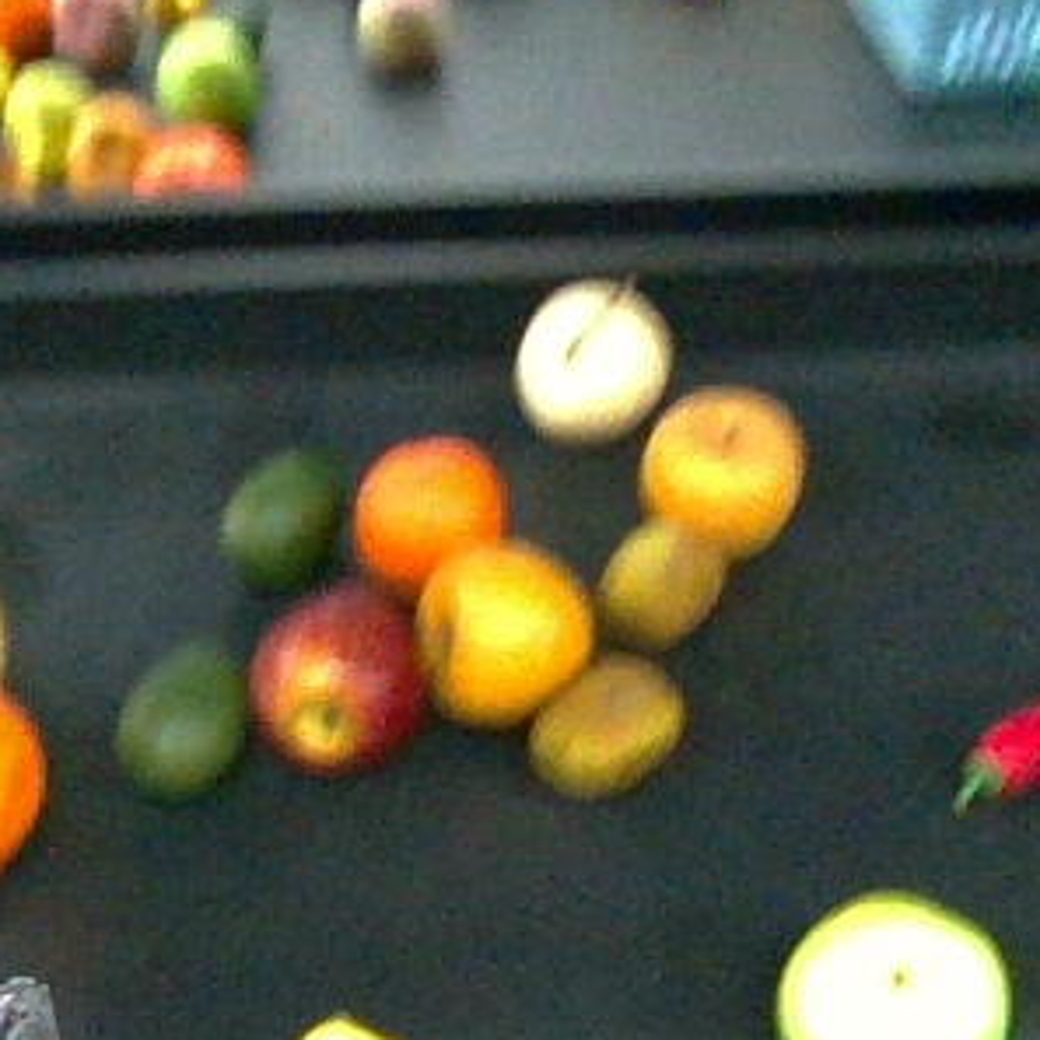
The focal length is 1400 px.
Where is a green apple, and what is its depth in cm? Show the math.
Position in the image: (898, 985)
Endpoints: (779, 1008), (1006, 1008)
Span in the image = 1006 - 779 = 227 px
True span: about 8.2 cm
Distance from the camera = focal length * true span / span in the image = 1400 * 8.2 / 227 = 50.6 cm
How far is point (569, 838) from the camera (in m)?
0.642
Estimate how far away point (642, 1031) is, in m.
0.572
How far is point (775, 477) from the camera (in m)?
0.739
